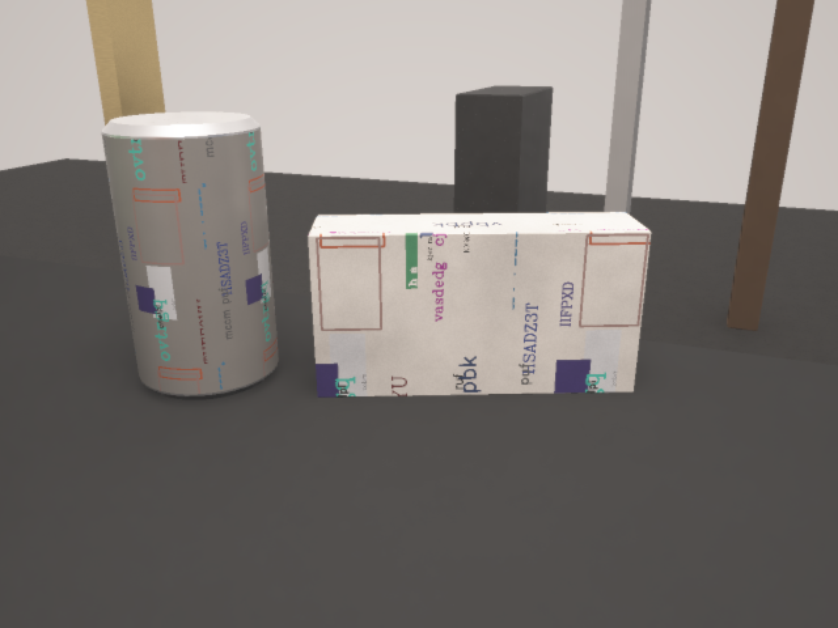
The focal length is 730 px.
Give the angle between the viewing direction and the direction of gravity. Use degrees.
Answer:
69°
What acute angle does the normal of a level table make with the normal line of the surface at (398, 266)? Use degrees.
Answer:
90°
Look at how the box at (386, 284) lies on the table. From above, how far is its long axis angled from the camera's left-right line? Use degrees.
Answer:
2°
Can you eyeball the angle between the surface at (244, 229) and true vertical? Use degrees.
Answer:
0°
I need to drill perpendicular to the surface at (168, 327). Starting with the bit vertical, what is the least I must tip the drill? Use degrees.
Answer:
90°
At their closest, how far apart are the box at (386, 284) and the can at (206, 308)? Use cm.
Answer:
2.2 centimeters
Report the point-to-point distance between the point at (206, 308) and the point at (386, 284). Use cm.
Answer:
7.9 centimeters
